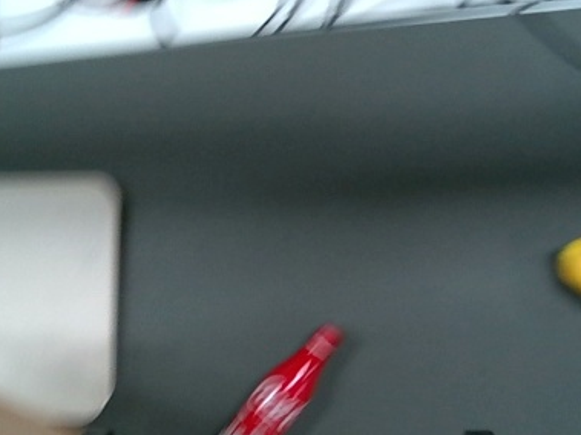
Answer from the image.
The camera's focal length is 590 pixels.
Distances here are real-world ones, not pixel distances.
Point (440, 2) to point (354, 316), how far? Round it. -> My estimate is 37 cm.
Point (0, 94) to point (394, 343), how far? Round it. -> My estimate is 56 cm.
Point (108, 212) to point (100, 239), how far? Round it. -> My estimate is 3 cm.
